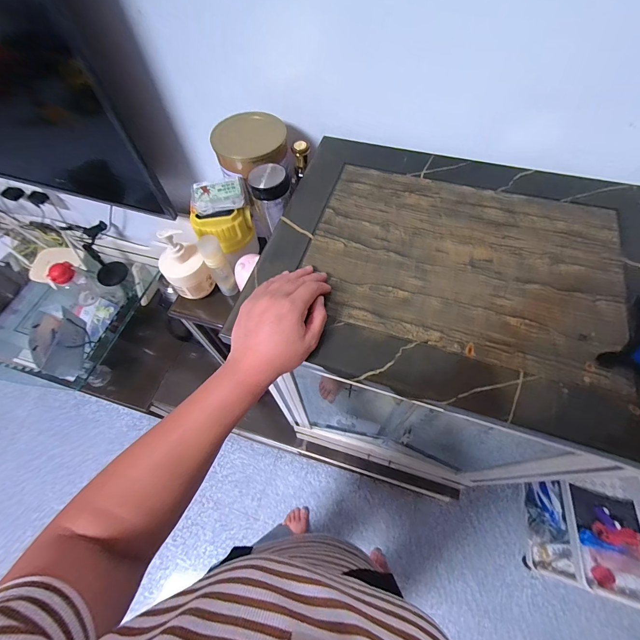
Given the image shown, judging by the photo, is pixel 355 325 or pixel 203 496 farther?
pixel 203 496

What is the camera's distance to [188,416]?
34.7 centimetres

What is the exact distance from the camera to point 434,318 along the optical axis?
0.41 m

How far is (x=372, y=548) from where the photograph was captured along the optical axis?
1221 millimetres

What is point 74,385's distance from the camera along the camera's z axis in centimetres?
116.3

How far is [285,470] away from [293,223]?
46.12 inches

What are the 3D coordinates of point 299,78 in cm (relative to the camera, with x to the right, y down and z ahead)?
(-5.2, -60.9, 81.1)

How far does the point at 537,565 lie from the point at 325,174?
145.3 centimetres

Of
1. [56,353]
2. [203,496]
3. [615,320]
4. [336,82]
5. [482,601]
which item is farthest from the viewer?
[203,496]

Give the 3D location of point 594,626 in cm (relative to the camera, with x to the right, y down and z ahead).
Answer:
(90.4, 100.8, 107.5)

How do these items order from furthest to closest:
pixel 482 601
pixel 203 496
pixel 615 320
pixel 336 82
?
pixel 203 496 > pixel 482 601 > pixel 336 82 > pixel 615 320

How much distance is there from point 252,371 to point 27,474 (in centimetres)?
165.0

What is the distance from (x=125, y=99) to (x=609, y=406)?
3.027 ft

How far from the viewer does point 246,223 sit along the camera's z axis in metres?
0.58

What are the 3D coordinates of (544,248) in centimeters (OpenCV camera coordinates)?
(31.7, -10.1, 45.5)

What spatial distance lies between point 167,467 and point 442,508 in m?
1.26

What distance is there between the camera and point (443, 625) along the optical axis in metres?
1.11

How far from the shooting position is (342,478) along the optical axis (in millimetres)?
1351

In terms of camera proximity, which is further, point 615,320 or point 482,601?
point 482,601

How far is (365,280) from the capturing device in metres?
0.45

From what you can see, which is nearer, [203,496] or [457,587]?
[457,587]

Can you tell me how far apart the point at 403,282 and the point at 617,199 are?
1.189ft

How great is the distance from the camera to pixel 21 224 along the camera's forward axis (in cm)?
116.5
